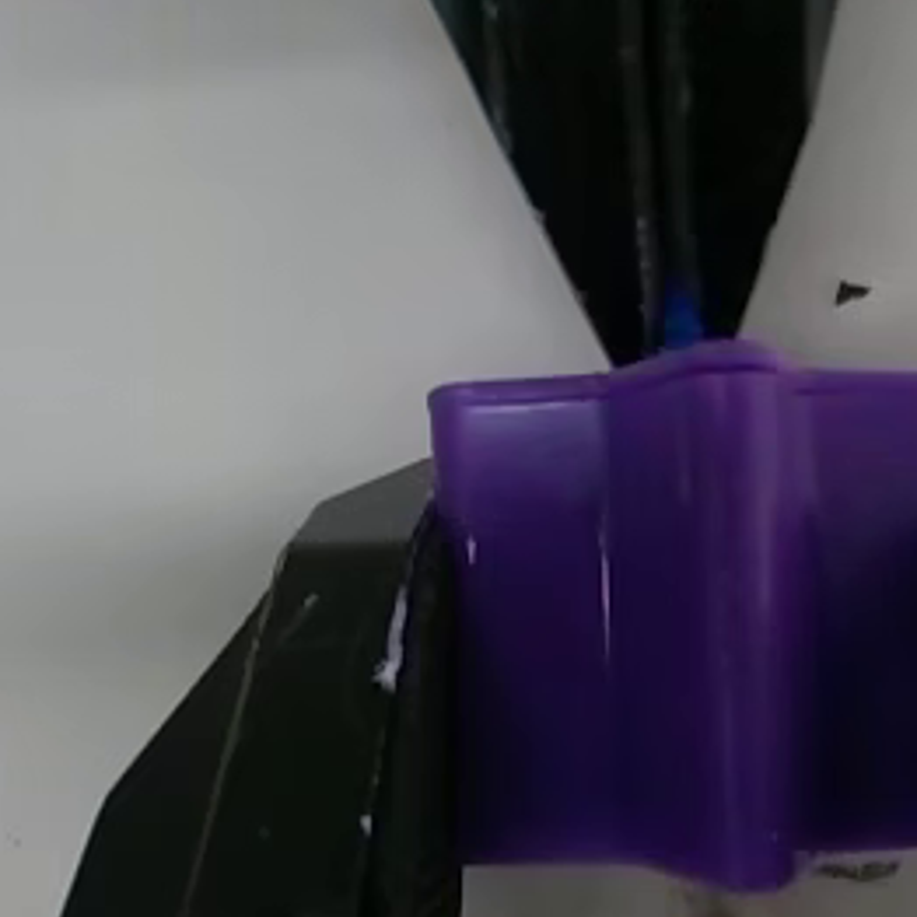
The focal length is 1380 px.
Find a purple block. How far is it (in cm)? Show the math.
Location: (691, 614)
Edges: (693, 349), (717, 887)
Span in pixels = sqrt((717 - 693)^2 + (887 - 349)^2) = 539 px
Actual span ≈ 3.0 cm
Distance = focal length * actual span / span in pixels = 1380 * 3.0 / 539 = 7.7 cm
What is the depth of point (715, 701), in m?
0.07
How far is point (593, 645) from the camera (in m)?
0.08
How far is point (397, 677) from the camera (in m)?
0.07
